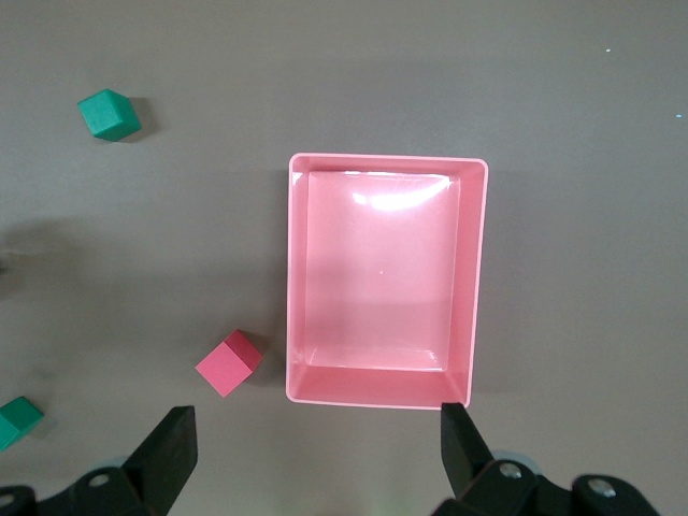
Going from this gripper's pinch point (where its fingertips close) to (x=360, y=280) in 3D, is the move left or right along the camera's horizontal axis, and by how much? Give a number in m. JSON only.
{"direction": "right", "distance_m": 0.032}

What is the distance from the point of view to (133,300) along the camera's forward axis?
0.643 meters

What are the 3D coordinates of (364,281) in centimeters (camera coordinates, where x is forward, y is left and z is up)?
(61.8, -2.7, -3.2)

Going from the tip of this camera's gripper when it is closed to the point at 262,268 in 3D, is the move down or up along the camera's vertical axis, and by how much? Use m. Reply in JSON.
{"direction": "up", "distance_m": 0.047}

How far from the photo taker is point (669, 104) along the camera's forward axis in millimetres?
563

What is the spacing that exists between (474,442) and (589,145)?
0.587 meters

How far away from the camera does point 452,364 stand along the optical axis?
0.606 m

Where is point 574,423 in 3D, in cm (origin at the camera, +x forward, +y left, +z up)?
(63.2, -34.9, -25.0)

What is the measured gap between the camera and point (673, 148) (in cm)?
57.1

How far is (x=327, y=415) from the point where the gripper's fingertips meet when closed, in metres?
0.522

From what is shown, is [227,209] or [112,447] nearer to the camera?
[227,209]

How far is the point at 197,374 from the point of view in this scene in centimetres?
65.4

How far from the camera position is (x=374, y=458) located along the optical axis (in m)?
0.657

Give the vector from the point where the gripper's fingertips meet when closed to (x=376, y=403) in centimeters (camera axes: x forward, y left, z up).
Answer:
(37.9, -5.0, -12.8)

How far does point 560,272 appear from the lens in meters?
0.602

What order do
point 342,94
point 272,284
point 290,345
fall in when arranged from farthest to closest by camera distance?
point 272,284, point 342,94, point 290,345

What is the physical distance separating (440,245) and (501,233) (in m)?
0.089

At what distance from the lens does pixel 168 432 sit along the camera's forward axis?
12.7cm

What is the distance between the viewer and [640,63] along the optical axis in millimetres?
558

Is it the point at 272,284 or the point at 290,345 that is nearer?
the point at 290,345

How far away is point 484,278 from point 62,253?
643 millimetres

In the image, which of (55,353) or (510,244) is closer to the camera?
(510,244)

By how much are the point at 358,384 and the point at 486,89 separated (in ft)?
1.476

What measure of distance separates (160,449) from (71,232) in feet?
2.097

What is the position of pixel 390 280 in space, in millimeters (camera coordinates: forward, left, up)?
(615, -65, -30)

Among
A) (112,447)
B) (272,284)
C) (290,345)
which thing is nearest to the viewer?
(290,345)

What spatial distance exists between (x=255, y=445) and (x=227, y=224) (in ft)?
1.169
